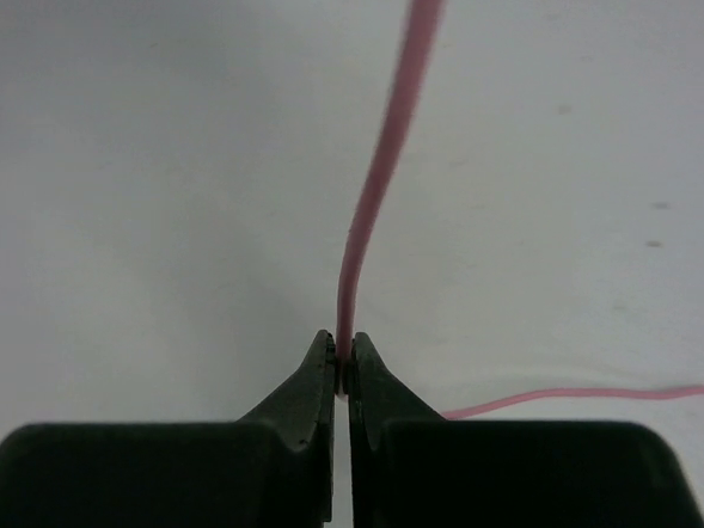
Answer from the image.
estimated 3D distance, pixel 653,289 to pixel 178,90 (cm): 35.7
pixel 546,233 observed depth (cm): 29.2
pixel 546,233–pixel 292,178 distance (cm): 17.0
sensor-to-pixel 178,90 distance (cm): 36.5
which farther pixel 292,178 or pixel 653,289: pixel 292,178
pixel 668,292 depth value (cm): 27.1
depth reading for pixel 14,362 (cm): 30.1
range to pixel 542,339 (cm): 27.0
